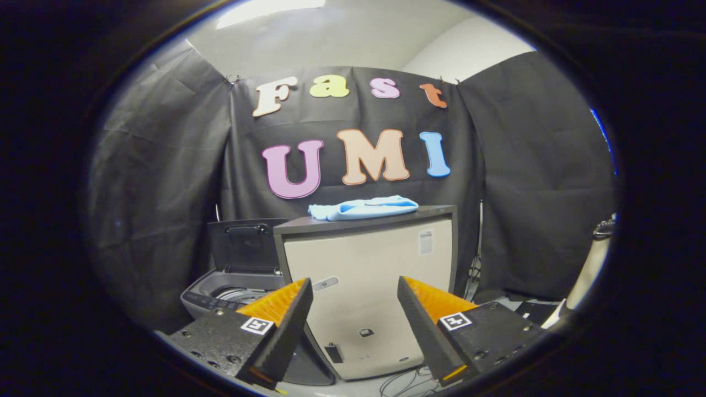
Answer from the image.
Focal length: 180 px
> Quick sanity check: the small grey top-loading washing machine at <223, 292> more than 21 cm out from the camera?
yes
> Report the depth value at the beige cabinet at <380, 280>. [cm]
It's roughly 33.0 cm from the lens.
> Measured from the camera, is the light blue cloth at <363, 207> farther than pixel <364, 107>?
no
> At what distance from the camera does pixel <310, 259> appear (cm)?
Approximately 30.7 cm.
> Let me know the depth of pixel <286, 193>. [cm]
Somewhere near 83.2 cm.
> How far apart are the small grey top-loading washing machine at <223, 292> and the light blue cloth at <363, 207> in real space, point to point (cm)?
Roughly 65.8 cm in a straight line.
> Need depth of pixel <338, 150> from the camera. [cm]
Estimated at 86.1 cm.
